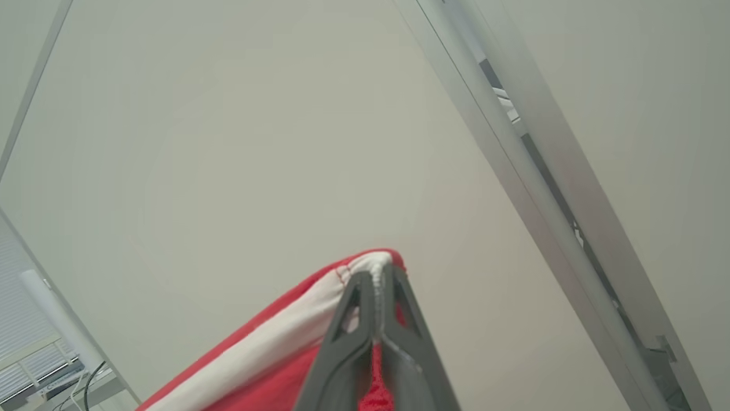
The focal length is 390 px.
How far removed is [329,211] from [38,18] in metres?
0.52

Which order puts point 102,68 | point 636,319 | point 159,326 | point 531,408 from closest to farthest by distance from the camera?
point 636,319
point 531,408
point 102,68
point 159,326

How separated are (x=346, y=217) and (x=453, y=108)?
17.4 cm

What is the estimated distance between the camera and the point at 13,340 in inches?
69.46

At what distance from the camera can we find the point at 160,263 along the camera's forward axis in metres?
0.65

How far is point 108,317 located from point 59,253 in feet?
0.61

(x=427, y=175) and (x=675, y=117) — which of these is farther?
(x=427, y=175)

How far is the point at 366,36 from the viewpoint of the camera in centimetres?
38.7

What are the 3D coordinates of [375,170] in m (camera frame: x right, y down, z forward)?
(0.012, -0.038, 0.425)

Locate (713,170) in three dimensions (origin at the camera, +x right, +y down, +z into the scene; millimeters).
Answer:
(268, -28, 288)

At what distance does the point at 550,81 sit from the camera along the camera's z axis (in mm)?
330

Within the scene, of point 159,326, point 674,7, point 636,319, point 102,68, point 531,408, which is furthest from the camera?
point 159,326

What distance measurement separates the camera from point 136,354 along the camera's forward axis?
2.369 feet

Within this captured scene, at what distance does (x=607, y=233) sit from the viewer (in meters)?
0.34

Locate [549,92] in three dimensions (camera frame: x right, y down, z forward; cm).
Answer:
(15.5, -9.5, 33.2)

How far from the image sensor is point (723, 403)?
322 millimetres

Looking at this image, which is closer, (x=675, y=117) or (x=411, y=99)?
(x=675, y=117)

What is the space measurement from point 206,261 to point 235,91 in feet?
0.90

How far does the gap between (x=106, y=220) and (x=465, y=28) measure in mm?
671

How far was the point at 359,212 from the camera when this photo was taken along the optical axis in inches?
17.76

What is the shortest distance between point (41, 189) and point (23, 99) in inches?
7.31

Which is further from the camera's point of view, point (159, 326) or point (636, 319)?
point (159, 326)

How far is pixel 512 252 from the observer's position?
0.38 meters
